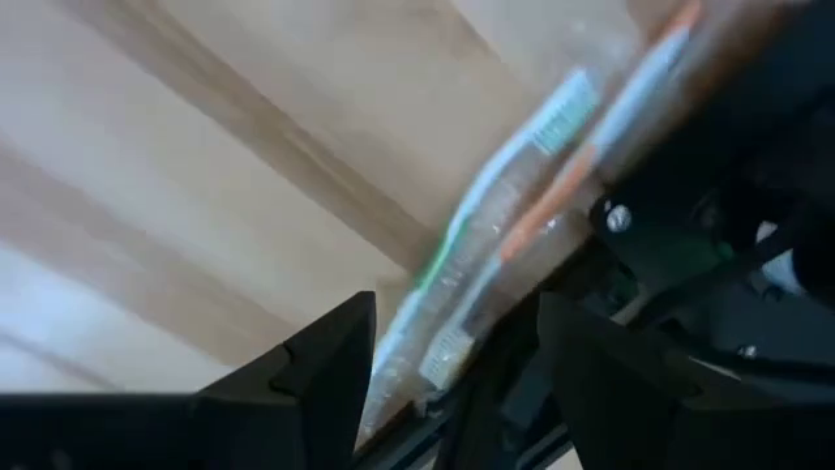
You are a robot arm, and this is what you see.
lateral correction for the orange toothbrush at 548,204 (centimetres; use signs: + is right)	4.1
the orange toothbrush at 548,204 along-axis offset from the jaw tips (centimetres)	6.7
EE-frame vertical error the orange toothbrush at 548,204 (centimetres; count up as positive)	0.8
